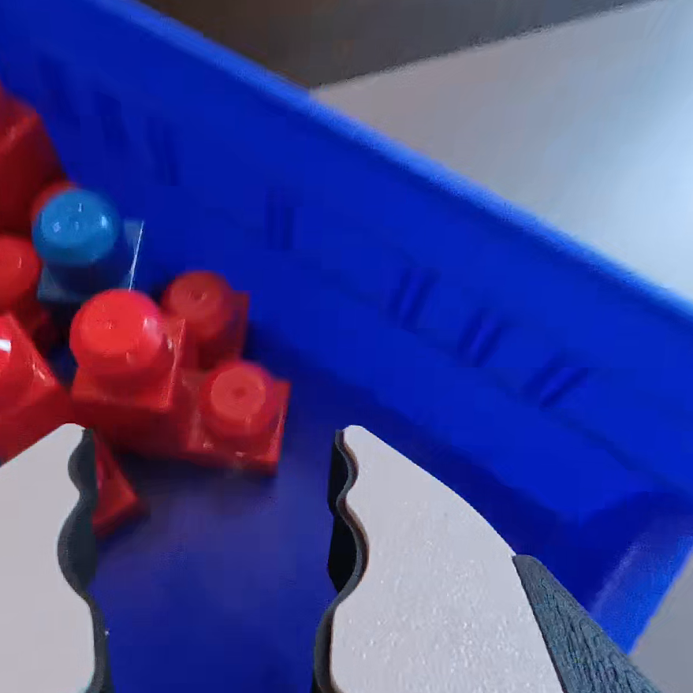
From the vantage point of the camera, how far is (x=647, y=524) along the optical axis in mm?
194

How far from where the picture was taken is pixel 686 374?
0.547 feet

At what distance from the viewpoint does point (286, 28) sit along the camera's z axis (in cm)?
33.0

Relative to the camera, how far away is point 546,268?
16.8 cm

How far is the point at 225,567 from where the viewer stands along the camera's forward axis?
216 mm

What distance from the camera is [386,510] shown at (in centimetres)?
10.1

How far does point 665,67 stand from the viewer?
0.334 m

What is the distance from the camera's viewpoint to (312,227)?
0.657 feet
